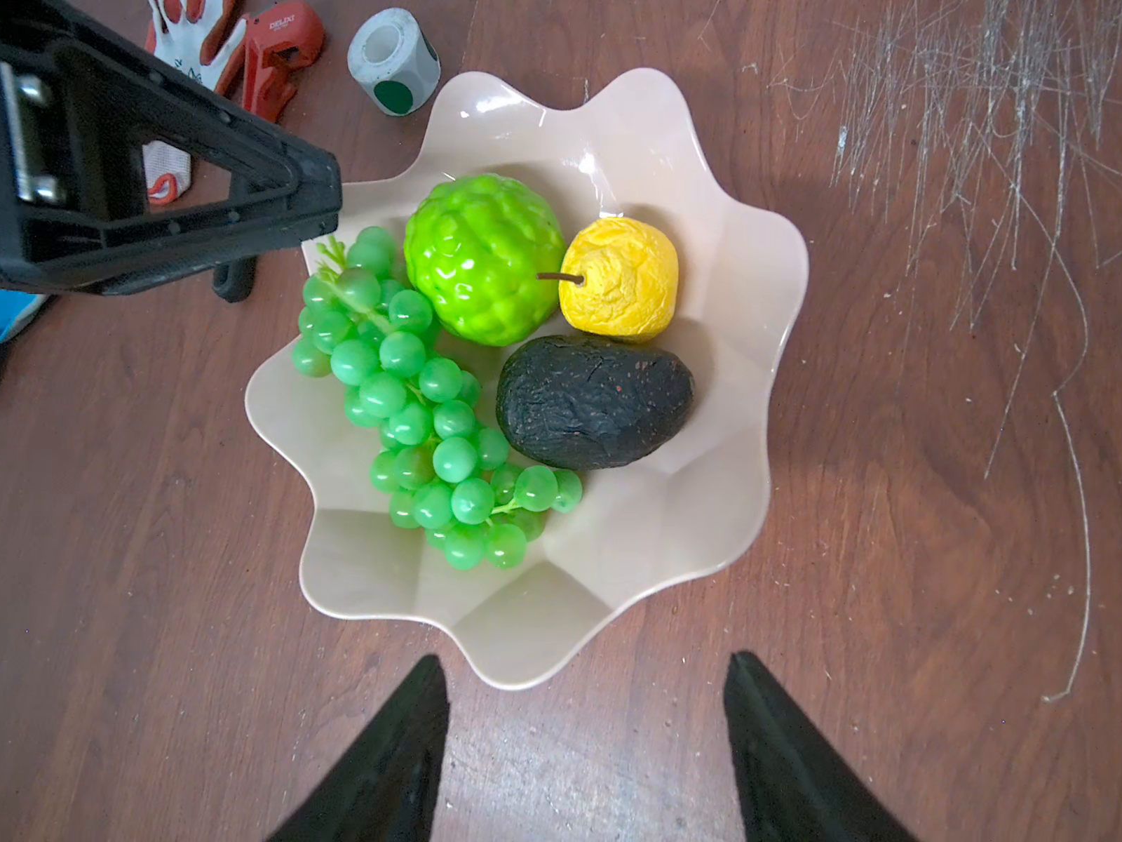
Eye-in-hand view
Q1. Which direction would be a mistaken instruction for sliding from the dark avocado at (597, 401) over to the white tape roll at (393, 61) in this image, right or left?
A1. Right

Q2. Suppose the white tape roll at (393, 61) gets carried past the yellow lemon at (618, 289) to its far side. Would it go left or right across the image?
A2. Right

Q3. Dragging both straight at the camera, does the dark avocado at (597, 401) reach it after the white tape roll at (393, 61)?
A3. No

